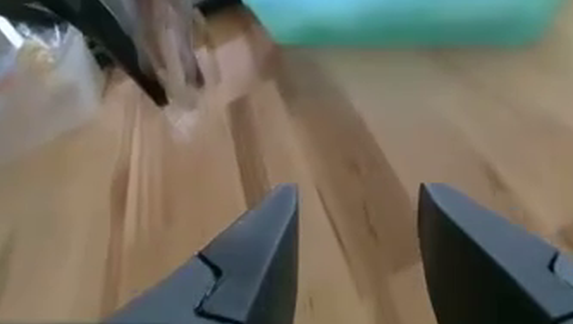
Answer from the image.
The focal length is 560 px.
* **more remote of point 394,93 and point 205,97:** Point 205,97
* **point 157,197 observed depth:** 40 centimetres
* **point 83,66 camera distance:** 57 centimetres
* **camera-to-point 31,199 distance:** 48 centimetres
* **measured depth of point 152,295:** 7 centimetres
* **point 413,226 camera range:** 27 centimetres
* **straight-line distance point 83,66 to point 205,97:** 17 centimetres
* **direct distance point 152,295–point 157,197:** 34 centimetres
